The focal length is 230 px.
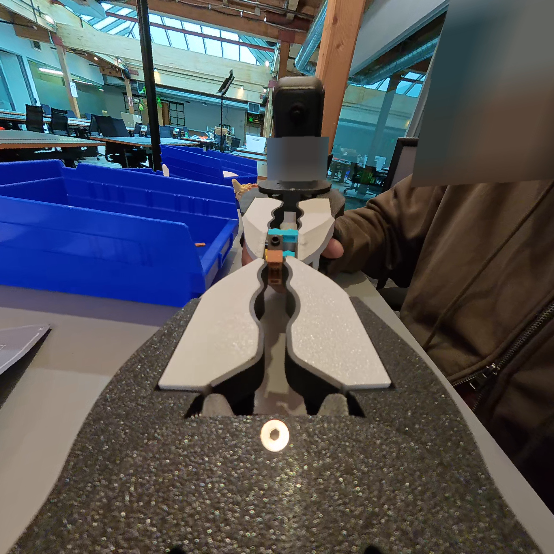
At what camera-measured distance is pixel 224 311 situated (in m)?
0.09

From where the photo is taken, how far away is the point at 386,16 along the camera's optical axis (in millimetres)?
3022

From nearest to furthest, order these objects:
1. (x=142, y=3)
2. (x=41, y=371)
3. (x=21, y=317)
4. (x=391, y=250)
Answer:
(x=41, y=371) < (x=21, y=317) < (x=391, y=250) < (x=142, y=3)

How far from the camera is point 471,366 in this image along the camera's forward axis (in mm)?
256

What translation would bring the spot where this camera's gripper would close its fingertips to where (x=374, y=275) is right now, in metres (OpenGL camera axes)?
(0.187, -0.007, -0.298)

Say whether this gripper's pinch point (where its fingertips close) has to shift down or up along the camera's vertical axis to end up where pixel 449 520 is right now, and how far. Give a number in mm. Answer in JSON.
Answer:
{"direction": "down", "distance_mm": 50}

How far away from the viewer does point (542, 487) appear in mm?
188

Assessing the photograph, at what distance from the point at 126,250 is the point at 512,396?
388 mm

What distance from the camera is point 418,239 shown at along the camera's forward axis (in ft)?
1.23

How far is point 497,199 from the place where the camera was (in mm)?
259

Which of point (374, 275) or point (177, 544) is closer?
point (177, 544)

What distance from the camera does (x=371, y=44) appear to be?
337.5 centimetres

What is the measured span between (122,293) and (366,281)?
13.62 inches

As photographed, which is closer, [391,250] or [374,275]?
[391,250]

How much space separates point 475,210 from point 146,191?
0.47 m

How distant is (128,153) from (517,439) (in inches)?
188.96

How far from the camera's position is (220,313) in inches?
3.46

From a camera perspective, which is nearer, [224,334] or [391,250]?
[224,334]

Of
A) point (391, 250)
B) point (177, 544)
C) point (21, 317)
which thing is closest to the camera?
point (177, 544)

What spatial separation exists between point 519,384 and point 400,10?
4351mm

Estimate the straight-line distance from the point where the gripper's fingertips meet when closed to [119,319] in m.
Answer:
0.19

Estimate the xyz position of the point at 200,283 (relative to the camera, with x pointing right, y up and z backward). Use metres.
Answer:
(-0.079, -0.007, -0.242)

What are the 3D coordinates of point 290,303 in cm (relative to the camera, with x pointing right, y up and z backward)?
(0.6, -1.2, -10.4)

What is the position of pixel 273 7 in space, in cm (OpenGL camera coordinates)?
(-6.2, 463.6, -399.2)

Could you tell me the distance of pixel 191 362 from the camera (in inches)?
2.74

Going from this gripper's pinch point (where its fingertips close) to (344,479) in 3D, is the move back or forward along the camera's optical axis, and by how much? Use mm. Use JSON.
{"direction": "back", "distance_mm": 101}

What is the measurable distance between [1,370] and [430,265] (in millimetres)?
442
